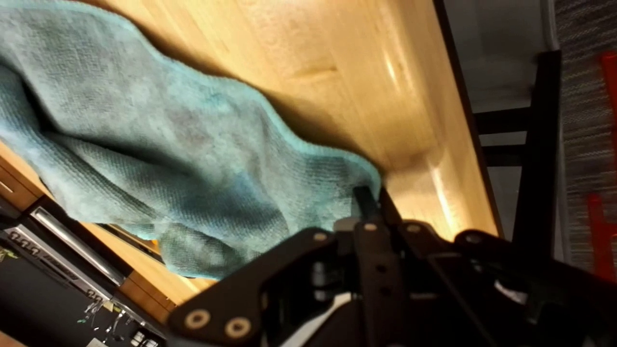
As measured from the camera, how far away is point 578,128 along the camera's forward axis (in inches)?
40.53

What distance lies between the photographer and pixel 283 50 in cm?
13.1

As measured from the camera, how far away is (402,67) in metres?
0.12

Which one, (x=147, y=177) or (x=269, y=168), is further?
(x=147, y=177)

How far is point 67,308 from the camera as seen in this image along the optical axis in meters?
2.53

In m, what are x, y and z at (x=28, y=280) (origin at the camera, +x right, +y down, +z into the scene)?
(-1.910, 0.730, 2.413)

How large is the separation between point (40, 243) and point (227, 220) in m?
2.61

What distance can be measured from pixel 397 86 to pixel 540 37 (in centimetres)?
107.9

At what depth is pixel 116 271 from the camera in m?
2.49

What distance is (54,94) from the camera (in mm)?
189

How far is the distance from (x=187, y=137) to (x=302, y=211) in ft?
0.25

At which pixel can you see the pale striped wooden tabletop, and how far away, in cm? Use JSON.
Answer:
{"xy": [333, 91], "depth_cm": 13.4}

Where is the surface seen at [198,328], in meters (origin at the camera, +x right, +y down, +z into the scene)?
(-0.025, 0.036, 0.081)

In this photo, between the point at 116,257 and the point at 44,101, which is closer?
the point at 44,101

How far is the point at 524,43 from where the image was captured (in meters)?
0.98

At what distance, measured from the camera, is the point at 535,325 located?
7.6 centimetres

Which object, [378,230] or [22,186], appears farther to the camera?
[22,186]

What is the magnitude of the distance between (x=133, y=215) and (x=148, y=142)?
0.05 m

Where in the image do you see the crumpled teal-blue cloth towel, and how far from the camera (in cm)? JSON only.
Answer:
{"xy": [203, 125], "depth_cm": 17.6}
